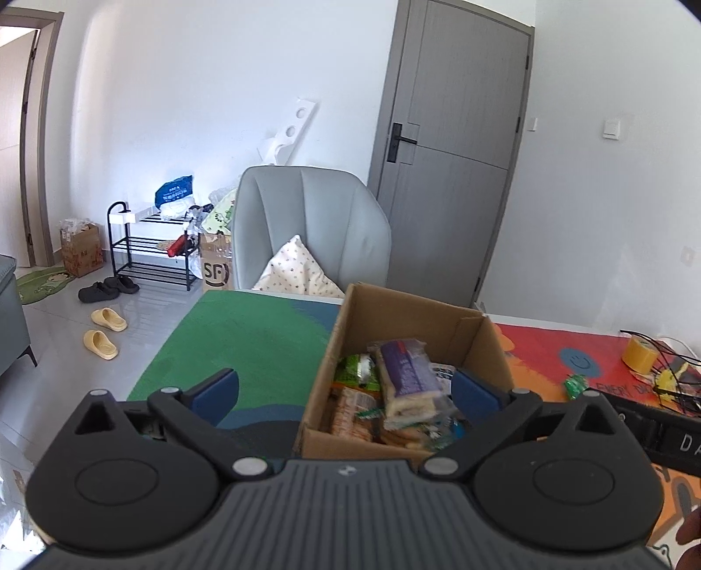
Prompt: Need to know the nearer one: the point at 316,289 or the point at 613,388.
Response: the point at 613,388

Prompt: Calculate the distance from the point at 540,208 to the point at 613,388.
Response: 129.0 centimetres

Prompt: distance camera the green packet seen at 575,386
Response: 33.7 centimetres

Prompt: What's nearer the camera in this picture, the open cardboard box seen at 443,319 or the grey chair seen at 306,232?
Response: the open cardboard box

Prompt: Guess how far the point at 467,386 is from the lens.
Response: 11.8 centimetres

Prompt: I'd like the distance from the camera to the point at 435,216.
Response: 181.9 centimetres

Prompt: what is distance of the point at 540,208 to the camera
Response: 139.1 centimetres

